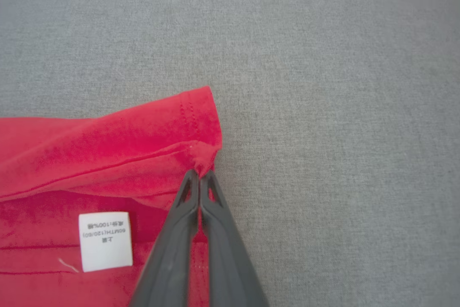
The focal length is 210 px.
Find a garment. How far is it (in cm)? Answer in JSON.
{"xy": [5, 203], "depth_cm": 12.3}
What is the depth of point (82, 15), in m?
0.19
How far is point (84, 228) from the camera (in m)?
0.11
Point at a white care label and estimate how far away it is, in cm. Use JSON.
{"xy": [103, 226], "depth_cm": 11.2}
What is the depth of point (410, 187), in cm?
13.2
